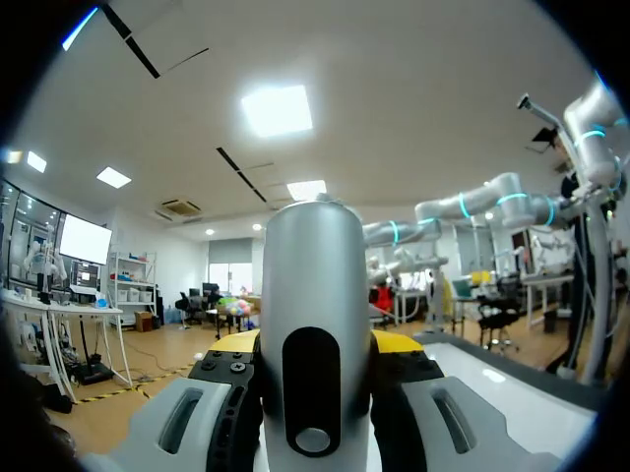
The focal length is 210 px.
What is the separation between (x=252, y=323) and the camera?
504.9 centimetres

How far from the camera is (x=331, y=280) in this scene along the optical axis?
8.5 cm

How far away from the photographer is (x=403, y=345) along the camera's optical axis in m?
0.09

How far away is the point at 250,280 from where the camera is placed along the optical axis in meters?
5.21

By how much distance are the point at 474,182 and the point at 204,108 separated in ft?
14.34

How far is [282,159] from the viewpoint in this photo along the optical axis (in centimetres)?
259.4

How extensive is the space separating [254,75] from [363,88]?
3.230 ft

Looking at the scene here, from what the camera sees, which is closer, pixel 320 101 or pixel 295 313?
pixel 295 313

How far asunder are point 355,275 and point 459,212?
30.07 inches

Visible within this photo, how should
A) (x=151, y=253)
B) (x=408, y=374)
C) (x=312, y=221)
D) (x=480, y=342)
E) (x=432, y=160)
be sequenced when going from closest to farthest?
(x=408, y=374) → (x=312, y=221) → (x=480, y=342) → (x=432, y=160) → (x=151, y=253)

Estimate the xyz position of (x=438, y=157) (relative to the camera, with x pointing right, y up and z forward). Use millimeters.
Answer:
(1704, 1233, 2473)

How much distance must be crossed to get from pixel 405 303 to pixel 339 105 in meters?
4.23

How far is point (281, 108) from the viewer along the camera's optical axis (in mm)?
1634

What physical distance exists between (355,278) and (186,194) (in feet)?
12.88

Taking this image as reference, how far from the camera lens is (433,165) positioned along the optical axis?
8.826 ft

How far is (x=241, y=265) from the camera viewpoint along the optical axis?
17.424 ft

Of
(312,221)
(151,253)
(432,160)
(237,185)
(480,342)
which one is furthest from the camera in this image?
(151,253)

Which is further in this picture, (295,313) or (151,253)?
(151,253)

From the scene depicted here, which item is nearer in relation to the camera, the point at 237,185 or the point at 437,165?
the point at 437,165

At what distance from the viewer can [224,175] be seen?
2.77 metres

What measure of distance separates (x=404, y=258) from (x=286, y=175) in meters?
2.14

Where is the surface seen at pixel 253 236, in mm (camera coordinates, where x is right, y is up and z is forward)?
(-1803, 185, 5459)

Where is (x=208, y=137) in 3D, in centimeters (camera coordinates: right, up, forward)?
(-127.9, 121.7, 191.3)
